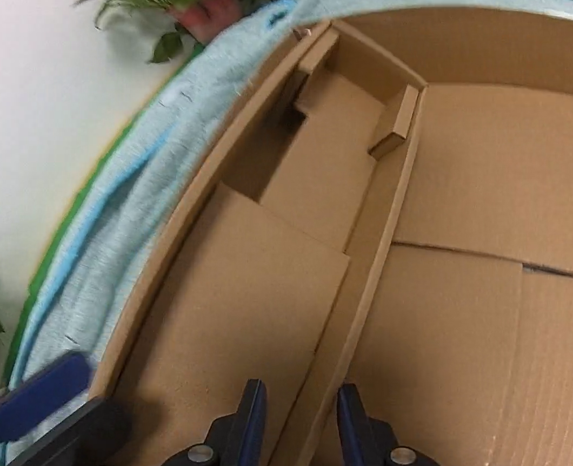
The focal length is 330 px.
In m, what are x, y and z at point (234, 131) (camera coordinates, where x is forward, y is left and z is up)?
(0.140, 0.023, 0.045)

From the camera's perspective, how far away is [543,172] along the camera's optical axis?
0.536ft

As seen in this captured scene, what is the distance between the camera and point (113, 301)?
274 mm

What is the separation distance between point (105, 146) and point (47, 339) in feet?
1.680

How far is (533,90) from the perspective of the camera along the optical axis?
19.7 centimetres

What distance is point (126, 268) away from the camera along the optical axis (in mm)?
284

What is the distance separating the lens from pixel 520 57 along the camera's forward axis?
0.188m

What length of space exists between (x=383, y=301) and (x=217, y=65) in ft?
1.291

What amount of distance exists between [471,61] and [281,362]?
264mm

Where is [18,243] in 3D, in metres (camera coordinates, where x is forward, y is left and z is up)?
(0.500, 0.526, 0.014)

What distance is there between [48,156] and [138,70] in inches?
11.29

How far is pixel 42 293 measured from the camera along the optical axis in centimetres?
29.5

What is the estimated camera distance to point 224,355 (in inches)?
4.97

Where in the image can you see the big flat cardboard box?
(539, 307)

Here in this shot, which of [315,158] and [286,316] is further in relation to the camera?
[315,158]

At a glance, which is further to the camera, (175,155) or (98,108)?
(98,108)

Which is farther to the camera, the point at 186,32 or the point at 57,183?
the point at 186,32

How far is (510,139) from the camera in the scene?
0.189 metres
